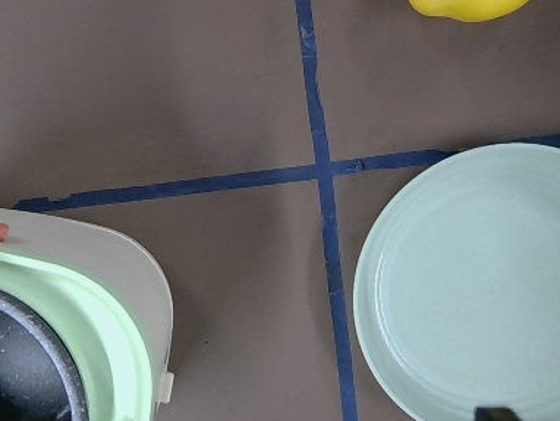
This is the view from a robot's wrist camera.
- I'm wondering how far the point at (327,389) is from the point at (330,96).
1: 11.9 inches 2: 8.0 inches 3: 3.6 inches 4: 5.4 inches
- 2
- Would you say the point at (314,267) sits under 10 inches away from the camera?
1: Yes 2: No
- 2
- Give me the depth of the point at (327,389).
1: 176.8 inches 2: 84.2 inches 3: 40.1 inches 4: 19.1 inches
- 4
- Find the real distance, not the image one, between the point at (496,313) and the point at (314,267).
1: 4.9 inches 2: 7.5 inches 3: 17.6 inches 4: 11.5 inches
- 1
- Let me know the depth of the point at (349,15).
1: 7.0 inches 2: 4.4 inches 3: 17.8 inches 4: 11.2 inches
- 3
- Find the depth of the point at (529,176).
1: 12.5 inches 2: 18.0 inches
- 2
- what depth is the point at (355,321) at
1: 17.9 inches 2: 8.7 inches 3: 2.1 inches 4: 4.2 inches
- 1
